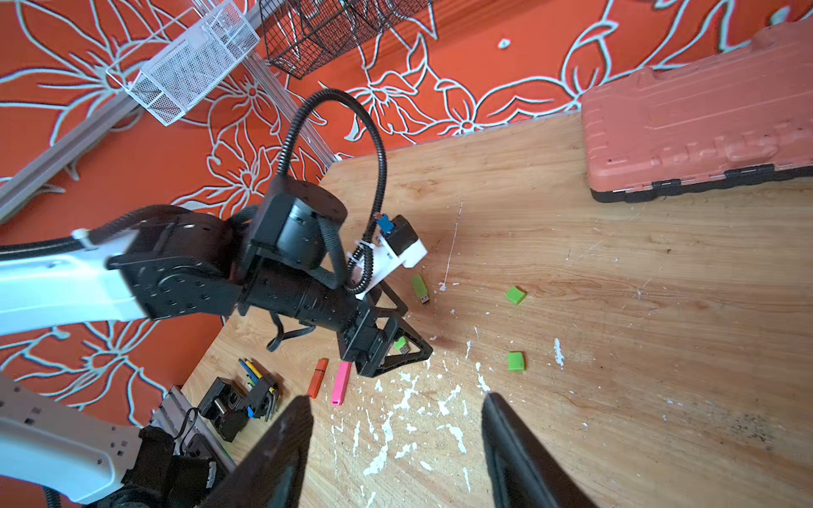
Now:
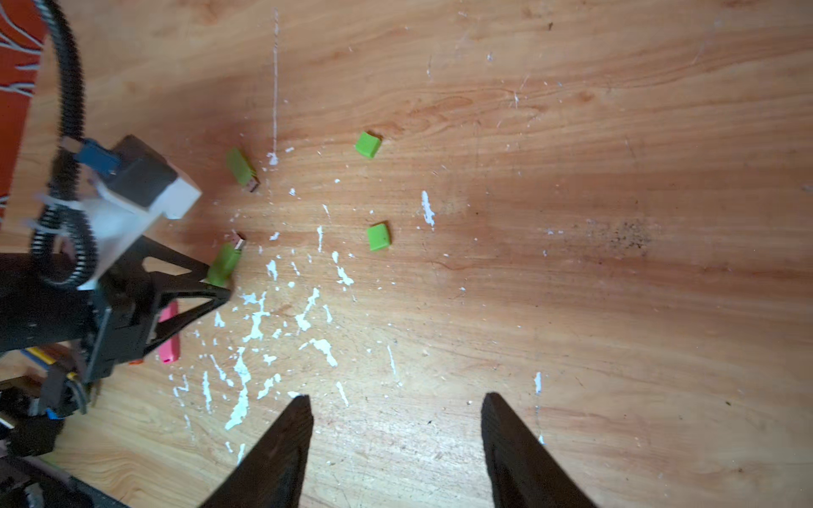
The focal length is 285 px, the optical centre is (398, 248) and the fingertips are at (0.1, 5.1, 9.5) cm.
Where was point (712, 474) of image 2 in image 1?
out of view
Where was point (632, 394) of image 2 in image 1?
out of view
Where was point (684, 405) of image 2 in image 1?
out of view
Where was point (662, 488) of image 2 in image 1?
out of view
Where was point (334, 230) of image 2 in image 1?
[480, 346]
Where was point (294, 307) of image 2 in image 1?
[438, 394]
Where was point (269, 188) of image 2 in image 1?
[436, 305]
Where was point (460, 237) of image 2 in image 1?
[585, 382]
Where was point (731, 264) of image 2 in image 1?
out of view
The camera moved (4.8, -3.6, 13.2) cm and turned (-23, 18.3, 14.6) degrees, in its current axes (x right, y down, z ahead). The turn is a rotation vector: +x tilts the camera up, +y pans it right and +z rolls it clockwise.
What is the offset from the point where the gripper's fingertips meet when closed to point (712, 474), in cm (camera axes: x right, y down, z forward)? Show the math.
In image 1: out of view, so can't triangulate
Estimated depth ≈ 15.7 cm
Right of the camera ≈ 17.4 cm
Down from the camera ≈ 11.6 cm
Offset = (right, down, depth) − fingertips = (17.4, 11.6, 15.7) − (0.1, 5.1, 9.5) = (17.3, 6.5, 6.2) cm
Is that point where the fingertips would close? no
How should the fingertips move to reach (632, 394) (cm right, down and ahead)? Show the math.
In image 1: out of view, so can't triangulate
Estimated depth ≈ 17.3 cm
Right of the camera ≈ 14.3 cm
Down from the camera ≈ 8.3 cm
Offset = (right, down, depth) − fingertips = (14.3, 8.3, 17.3) − (0.1, 5.1, 9.5) = (14.2, 3.2, 7.8) cm
Is that point where the fingertips would close? no
